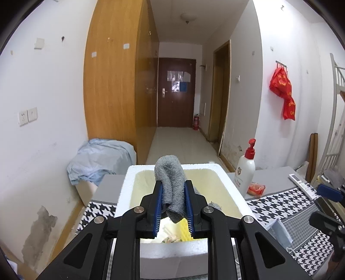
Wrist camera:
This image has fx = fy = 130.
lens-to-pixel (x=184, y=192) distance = 112 mm.
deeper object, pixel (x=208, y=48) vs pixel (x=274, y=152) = Pixel (x=208, y=48).
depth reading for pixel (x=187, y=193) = 100 mm.
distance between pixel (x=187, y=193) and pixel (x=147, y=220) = 39 mm.
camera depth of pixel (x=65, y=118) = 863 mm.
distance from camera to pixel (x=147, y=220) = 74 mm.
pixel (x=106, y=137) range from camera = 1310 mm.
